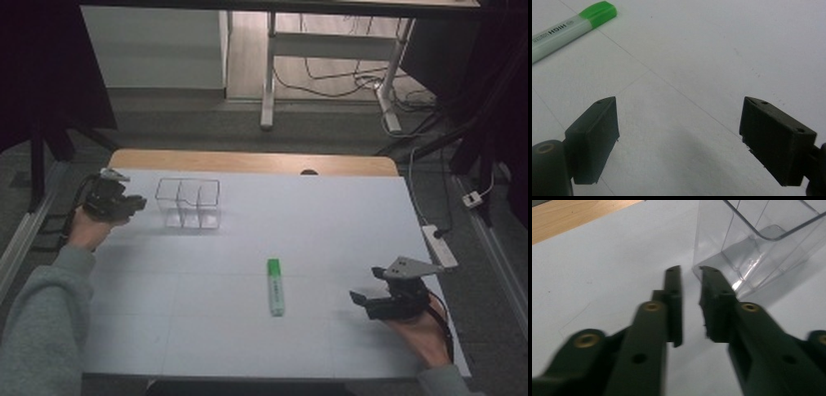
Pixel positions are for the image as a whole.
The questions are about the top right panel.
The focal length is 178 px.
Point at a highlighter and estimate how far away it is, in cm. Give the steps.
Position in the image: (564, 31)
Opposite edges: (559, 23), (569, 43)
Size in pixels = √((569 - 559)² + (43 - 23)²) = 22 px
Physical size ≈ 2.4 cm
Depth = focal length × physical size / size in pixels = 178 × 2.4 / 22 = 19.4 cm
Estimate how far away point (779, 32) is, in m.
0.21
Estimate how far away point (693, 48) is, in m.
0.20
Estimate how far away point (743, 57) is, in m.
0.19
